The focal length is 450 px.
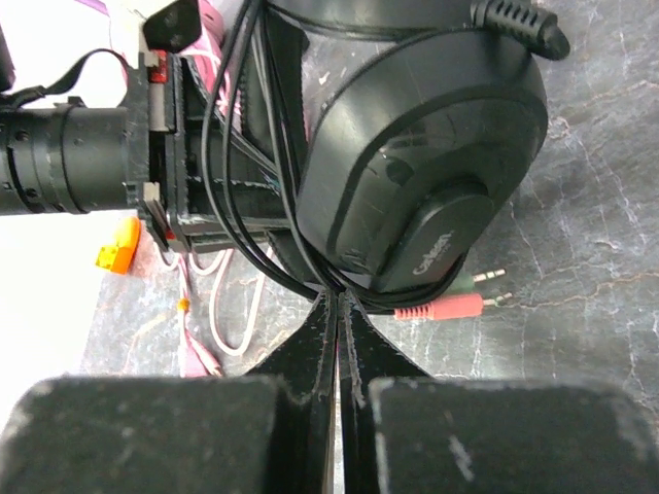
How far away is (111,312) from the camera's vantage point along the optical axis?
592 mm

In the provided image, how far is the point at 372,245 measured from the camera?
5.10 inches

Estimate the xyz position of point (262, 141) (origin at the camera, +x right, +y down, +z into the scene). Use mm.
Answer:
(-25, -39, 166)

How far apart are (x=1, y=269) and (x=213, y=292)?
499mm

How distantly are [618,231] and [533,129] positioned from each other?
0.06 m

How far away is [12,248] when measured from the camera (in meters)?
0.67

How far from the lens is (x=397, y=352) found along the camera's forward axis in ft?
0.30

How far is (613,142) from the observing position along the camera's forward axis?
0.16m

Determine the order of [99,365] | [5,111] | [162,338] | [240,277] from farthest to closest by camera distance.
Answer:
1. [99,365]
2. [162,338]
3. [240,277]
4. [5,111]

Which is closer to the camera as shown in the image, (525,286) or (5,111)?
(525,286)

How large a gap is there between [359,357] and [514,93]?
0.240ft

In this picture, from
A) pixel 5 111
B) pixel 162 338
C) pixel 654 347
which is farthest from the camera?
pixel 162 338

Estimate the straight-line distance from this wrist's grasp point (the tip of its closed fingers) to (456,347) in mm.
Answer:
66

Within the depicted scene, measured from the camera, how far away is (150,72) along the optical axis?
232 mm

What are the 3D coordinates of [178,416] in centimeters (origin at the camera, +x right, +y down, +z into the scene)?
(-1.1, 1.2, 3.2)

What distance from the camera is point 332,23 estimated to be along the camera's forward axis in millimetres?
117

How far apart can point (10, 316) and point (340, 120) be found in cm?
74.7

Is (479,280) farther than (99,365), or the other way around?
(99,365)

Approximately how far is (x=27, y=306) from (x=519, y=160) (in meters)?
0.77

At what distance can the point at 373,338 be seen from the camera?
0.10 metres

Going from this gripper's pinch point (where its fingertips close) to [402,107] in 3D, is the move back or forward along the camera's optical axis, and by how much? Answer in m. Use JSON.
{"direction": "back", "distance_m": 0.049}

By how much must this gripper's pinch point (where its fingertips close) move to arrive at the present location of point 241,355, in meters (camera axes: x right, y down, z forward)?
(-0.064, 0.059, 0.164)

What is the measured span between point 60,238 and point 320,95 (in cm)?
58.4

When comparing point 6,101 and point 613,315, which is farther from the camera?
point 6,101

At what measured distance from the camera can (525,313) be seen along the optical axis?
6.49 inches

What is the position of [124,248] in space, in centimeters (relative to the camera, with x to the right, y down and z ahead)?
(-25.9, 0.2, 56.9)

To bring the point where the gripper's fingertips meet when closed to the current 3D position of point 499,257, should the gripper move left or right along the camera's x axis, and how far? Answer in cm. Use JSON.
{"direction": "right", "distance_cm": 6.7}
